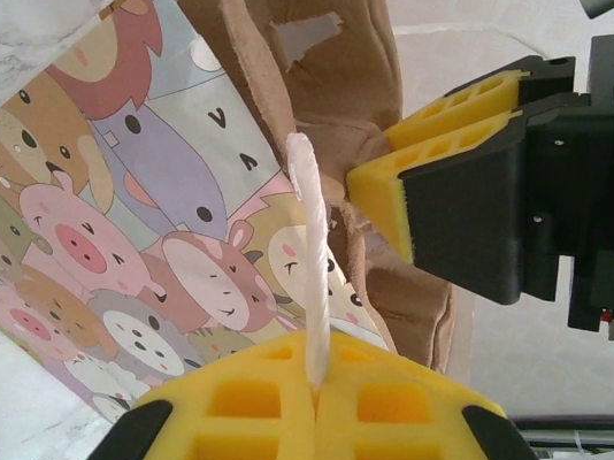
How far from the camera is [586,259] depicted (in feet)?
0.414

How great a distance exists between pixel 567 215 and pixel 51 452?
0.346m

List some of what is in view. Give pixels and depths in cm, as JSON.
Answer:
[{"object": "cartoon-printed paper bag", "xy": [120, 230], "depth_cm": 18.5}]

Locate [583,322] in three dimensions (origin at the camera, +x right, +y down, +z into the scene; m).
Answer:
(0.083, 0.028, 0.134)

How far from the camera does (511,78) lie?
0.155 metres

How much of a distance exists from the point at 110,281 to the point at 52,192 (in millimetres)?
50

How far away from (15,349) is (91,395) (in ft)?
0.193

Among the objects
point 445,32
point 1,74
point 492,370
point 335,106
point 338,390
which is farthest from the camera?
point 492,370

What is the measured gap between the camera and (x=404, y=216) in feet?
0.481

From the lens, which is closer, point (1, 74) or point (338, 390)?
point (338, 390)

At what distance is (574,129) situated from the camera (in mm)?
112

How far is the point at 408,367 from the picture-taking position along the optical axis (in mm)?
76

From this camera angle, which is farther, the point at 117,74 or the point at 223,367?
the point at 117,74

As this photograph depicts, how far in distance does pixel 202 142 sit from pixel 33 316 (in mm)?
209

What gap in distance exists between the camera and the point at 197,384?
0.230 ft

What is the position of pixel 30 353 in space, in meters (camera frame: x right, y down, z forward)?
(-0.188, 0.084, 0.309)

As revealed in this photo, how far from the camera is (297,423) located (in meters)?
0.061

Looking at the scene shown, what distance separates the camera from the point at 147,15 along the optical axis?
11.8 centimetres
